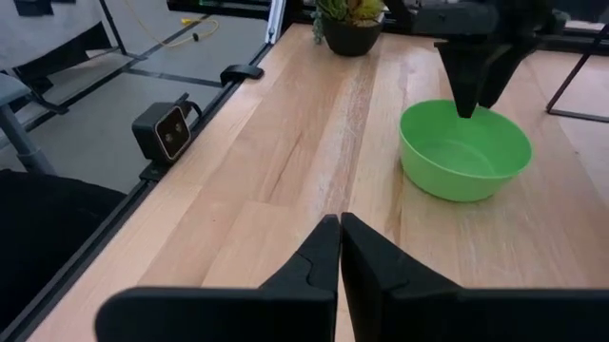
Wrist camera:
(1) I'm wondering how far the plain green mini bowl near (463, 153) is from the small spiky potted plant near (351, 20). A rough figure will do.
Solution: Looks like 255 millimetres.
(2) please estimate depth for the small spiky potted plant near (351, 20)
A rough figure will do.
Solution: About 446 millimetres from the camera.
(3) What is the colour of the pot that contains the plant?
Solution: Black or very dark
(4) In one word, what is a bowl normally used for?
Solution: Holding
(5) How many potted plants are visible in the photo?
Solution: There is one potted plant visible.
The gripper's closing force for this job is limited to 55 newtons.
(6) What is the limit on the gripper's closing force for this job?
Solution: The gripper's closing force is limited to 55 newtons.
